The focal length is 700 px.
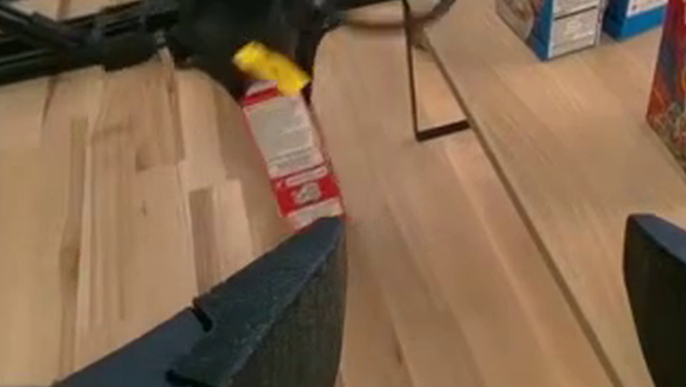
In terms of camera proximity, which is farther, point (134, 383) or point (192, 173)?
point (192, 173)

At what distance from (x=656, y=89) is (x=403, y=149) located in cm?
27.7

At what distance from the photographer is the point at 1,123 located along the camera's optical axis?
72.0 centimetres

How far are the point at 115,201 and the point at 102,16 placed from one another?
0.28 metres

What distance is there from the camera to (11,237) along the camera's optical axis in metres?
0.61

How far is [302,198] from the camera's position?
0.47 metres

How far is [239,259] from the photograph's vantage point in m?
0.57

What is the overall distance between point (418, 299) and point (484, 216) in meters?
0.09

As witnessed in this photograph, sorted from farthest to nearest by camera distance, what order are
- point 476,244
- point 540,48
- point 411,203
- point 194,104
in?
point 194,104
point 411,203
point 476,244
point 540,48

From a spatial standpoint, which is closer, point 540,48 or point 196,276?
point 540,48

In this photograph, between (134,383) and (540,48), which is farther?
(540,48)

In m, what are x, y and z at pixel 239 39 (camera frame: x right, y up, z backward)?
(-0.054, 0.082, -0.371)

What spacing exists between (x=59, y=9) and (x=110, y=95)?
0.652ft

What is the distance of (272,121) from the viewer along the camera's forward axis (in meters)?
0.43

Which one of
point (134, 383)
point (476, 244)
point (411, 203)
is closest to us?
point (134, 383)

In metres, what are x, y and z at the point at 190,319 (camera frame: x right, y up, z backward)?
(-0.015, -0.013, -0.076)

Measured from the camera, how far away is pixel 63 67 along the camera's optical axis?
76.8cm

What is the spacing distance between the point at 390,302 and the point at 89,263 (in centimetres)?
24.5

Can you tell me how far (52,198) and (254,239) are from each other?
7.64 inches

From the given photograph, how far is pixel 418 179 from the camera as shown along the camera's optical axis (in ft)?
1.95

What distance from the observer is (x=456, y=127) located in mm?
632

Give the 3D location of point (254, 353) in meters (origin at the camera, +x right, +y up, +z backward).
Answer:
(-0.008, -0.015, -0.069)

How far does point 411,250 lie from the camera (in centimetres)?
54.6
